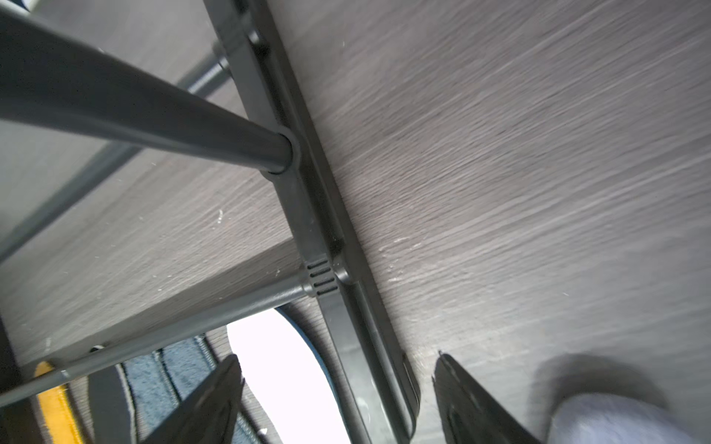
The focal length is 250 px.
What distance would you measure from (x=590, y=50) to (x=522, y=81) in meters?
0.032

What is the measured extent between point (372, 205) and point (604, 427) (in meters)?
0.163

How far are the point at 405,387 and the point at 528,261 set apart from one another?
108 millimetres

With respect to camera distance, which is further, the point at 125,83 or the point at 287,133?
the point at 287,133

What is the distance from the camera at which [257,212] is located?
20.7 cm

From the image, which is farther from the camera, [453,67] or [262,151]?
[453,67]

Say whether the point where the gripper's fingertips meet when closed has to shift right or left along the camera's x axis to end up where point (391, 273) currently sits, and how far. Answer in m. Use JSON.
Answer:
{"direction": "right", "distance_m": 0.034}

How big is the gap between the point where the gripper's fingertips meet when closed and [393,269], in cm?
9.1

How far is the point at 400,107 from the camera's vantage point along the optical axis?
6.50 inches

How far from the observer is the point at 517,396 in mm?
161

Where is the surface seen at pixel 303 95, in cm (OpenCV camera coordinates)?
(-2.9, -8.9, 18.5)

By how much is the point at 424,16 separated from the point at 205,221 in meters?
0.223

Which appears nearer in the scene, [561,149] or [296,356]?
[561,149]

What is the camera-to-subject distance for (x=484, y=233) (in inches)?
6.17

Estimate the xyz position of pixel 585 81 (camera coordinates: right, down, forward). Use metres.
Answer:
(0.132, -0.072, 0.135)

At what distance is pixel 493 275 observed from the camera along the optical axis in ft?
0.517

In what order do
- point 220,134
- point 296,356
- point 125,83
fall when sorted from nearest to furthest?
point 125,83, point 220,134, point 296,356

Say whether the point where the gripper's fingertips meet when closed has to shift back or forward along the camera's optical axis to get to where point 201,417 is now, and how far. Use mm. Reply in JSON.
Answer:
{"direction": "back", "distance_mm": 32}

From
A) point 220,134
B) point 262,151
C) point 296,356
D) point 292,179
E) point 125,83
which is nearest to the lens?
point 125,83

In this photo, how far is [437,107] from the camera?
158mm

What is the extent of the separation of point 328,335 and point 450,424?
0.408 feet

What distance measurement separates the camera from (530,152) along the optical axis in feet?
0.477

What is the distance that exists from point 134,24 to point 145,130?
0.248 metres

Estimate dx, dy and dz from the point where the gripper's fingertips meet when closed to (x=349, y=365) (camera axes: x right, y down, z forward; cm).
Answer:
(0.4, 3.2, 6.1)

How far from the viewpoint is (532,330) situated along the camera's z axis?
154 millimetres

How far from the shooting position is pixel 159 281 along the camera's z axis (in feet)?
0.824

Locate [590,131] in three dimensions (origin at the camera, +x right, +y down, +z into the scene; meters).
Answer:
(0.136, -0.047, 0.136)
